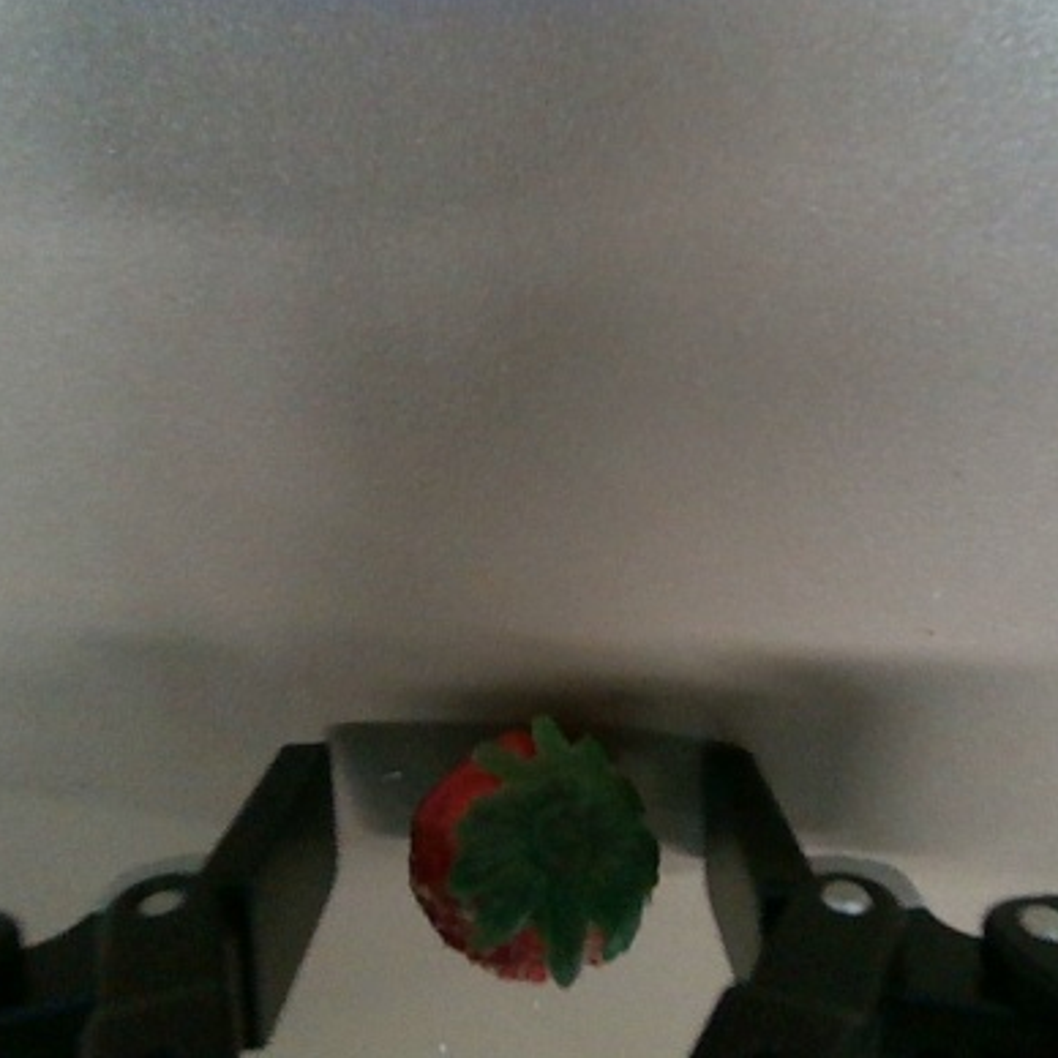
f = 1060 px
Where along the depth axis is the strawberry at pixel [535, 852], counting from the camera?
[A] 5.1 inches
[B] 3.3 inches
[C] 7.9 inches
A
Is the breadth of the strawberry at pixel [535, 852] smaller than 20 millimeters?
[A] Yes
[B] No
B
